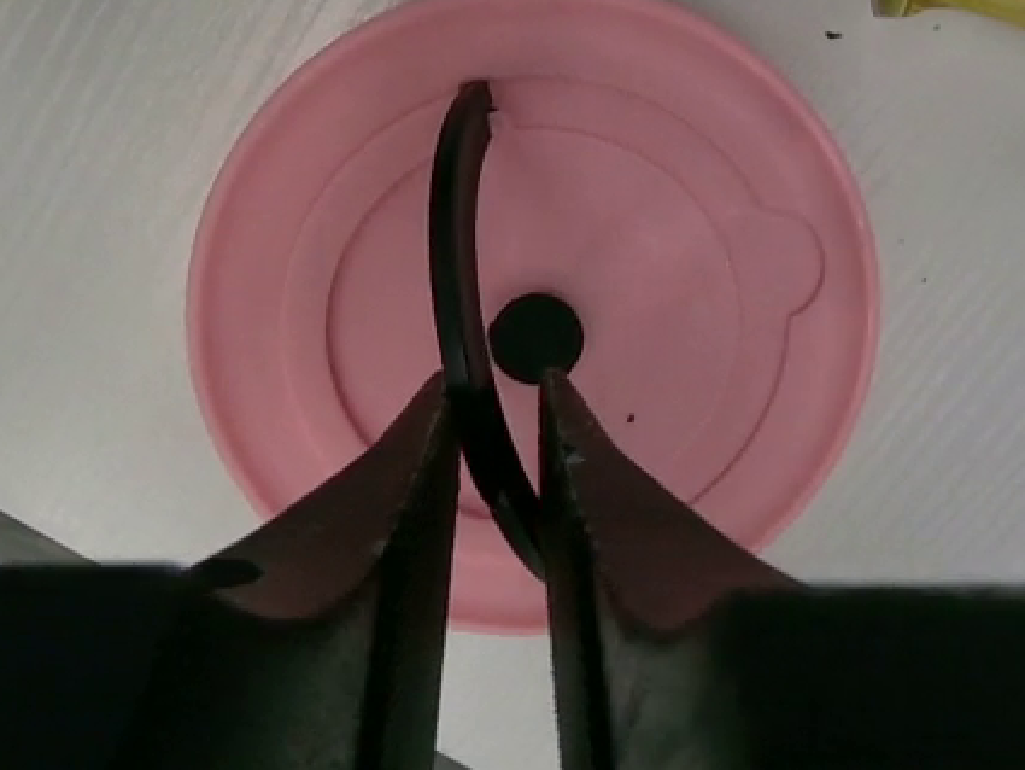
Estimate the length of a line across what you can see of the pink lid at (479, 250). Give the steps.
Actual size ≈ 11.7 cm
Edges: (197, 231), (876, 278)
Size in the image = √((876 − 197)² + (278 − 231)²) = 681 px
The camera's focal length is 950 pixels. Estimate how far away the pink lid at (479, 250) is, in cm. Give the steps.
Depth = focal length × actual size ÷ size in the image = 950 × 11.7 ÷ 681 = 16.3 cm
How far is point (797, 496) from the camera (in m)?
0.175
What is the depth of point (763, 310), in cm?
16.7
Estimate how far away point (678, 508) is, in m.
0.093
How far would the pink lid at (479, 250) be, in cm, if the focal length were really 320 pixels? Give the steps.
Depth = focal length × actual size ÷ size in the image = 320 × 11.7 ÷ 681 = 5.5 cm
